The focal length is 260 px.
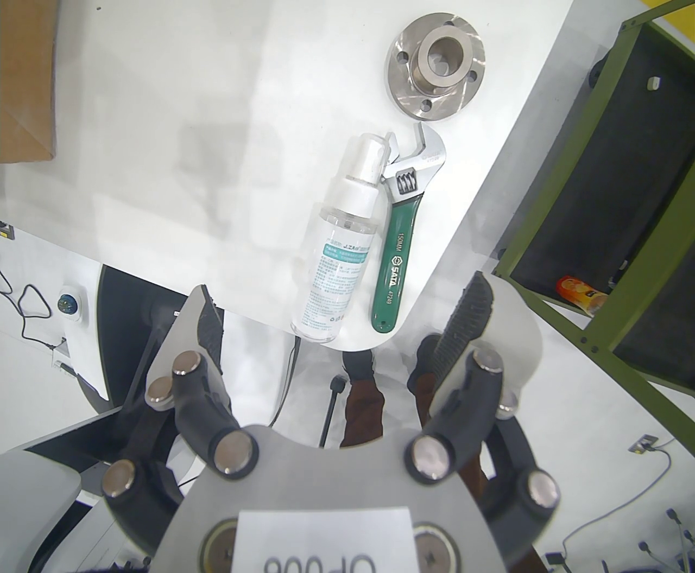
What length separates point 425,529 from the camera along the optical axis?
4.9 cm

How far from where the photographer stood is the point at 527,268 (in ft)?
2.274

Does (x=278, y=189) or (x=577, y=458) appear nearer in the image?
(x=278, y=189)

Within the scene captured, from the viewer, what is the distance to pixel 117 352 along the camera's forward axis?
24.75 inches

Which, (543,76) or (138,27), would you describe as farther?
(543,76)

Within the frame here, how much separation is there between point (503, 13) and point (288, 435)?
132.5 centimetres

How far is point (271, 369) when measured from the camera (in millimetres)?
918

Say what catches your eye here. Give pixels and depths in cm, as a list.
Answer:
- spray bottle (340, 262): 16.7 cm
- flange (435, 64): 14.5 cm

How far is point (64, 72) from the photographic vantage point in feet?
0.554

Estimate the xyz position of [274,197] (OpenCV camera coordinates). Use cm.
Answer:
(-4.5, -6.0, 19.2)

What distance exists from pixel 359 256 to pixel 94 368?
2.753ft

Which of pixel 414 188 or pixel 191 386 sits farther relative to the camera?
pixel 414 188

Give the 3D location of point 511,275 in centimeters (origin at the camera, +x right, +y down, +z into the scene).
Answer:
(49.0, -0.9, 70.3)

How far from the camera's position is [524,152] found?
0.676 metres

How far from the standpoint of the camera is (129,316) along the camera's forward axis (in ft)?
1.981

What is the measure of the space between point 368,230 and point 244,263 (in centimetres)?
10.9

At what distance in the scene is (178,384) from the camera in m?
0.076

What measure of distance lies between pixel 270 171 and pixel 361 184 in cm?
7.0
